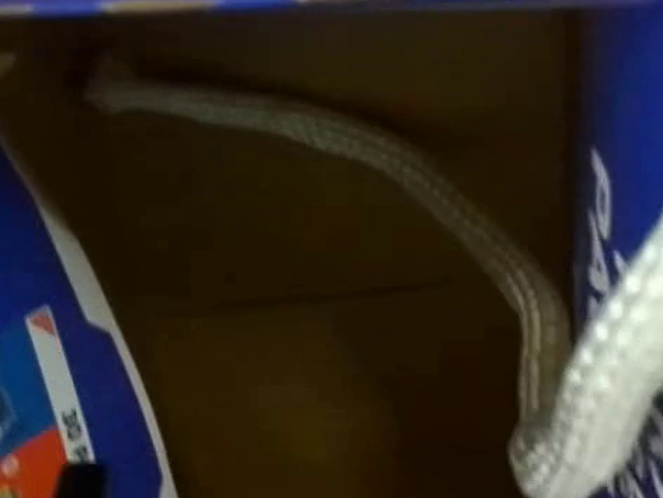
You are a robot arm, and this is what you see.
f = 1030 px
Estimate the camera's range to the spot at (363, 177). (Unit: centimeters) -> Roughly 39.8 cm
Estimate the camera's range to the spot at (363, 230). (Unit: centimeters) -> Roughly 40.8 cm
Estimate the camera's range to the spot at (342, 17). (Unit: centimeters) -> Roughly 37.2 cm
Estimate the camera's range to the spot at (447, 390). (Unit: centimeters) -> Roughly 43.5 cm
